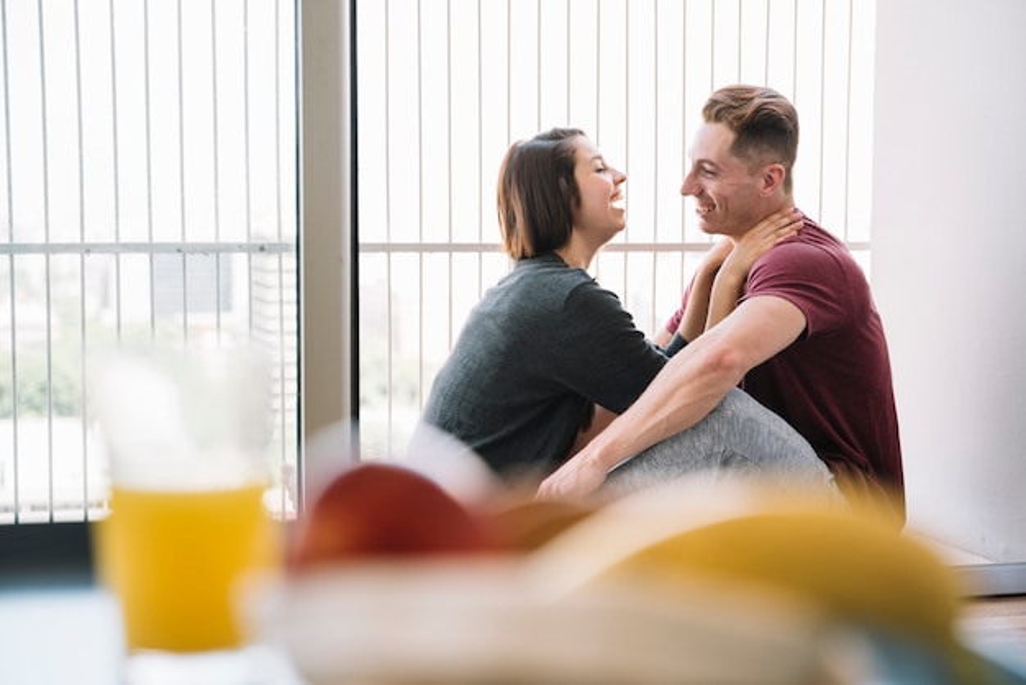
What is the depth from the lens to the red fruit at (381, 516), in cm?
39.3
